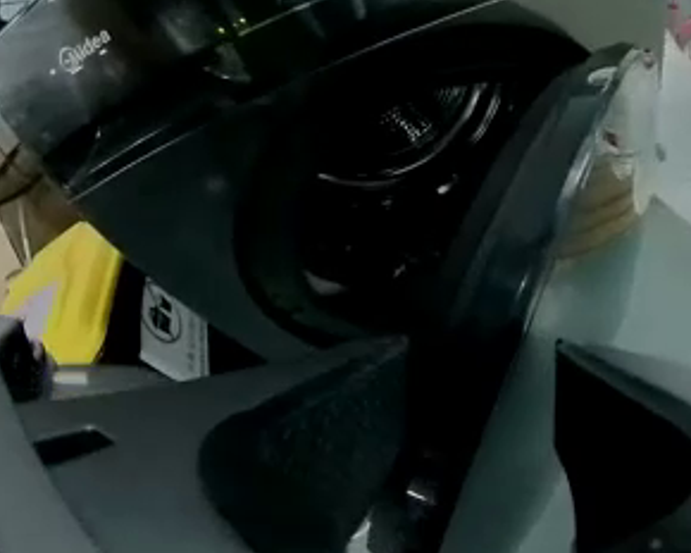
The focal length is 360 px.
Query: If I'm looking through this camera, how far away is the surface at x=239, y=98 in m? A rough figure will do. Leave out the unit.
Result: 0.23
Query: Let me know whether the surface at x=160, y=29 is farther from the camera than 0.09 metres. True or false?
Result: True.
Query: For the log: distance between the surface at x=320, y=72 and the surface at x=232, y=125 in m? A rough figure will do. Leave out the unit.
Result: 0.07
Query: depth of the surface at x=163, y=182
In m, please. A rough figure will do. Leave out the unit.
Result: 0.28
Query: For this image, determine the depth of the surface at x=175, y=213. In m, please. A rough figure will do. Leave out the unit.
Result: 0.30
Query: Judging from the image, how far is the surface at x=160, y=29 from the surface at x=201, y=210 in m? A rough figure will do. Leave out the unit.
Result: 0.14
